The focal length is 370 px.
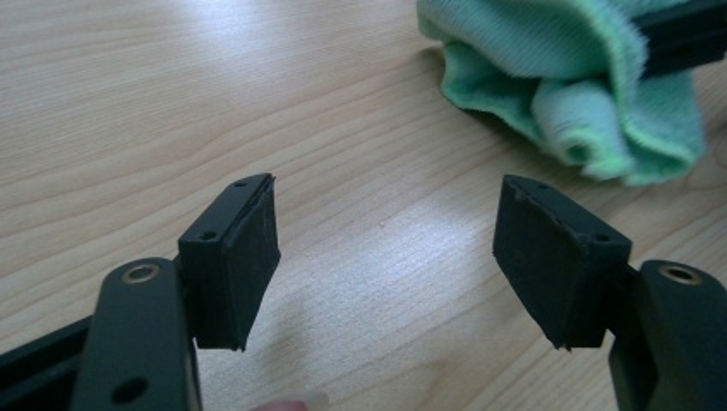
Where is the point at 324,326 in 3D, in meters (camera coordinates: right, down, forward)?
(-0.013, 0.040, 0.125)

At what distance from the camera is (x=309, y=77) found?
19.3 centimetres

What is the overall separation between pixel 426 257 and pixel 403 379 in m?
0.044

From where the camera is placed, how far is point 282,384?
11.4cm

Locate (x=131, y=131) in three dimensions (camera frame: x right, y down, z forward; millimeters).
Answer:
(-105, -34, 166)

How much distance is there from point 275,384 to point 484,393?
65 millimetres

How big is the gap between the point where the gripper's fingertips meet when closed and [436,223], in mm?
42

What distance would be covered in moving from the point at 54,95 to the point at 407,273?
7.29 inches

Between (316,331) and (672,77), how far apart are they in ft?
0.566

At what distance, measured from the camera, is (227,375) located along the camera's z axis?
0.376 feet

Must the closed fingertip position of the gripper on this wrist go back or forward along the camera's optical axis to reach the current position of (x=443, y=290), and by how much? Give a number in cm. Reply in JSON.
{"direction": "forward", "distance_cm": 2.2}

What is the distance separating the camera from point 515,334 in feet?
0.415

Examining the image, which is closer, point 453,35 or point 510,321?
point 510,321

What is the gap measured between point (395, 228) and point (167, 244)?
0.086 meters

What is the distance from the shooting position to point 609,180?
0.167 meters

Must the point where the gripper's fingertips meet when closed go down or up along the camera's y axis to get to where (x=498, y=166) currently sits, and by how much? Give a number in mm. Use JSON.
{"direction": "up", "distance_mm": 19}

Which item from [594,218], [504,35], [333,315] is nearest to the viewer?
[594,218]

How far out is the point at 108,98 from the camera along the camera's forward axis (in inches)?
6.96

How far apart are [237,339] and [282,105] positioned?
12.9 centimetres

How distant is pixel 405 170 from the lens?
0.535 feet

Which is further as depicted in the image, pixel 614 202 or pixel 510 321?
pixel 614 202

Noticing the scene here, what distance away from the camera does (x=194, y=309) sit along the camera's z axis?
0.244ft

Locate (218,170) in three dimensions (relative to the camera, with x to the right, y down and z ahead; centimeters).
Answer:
(-6.1, -1.5, 15.7)

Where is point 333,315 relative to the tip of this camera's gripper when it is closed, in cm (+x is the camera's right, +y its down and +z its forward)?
(-2.0, 3.6, 1.5)

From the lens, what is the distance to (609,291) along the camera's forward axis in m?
0.073

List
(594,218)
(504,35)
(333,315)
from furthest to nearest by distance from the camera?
(504,35) → (333,315) → (594,218)
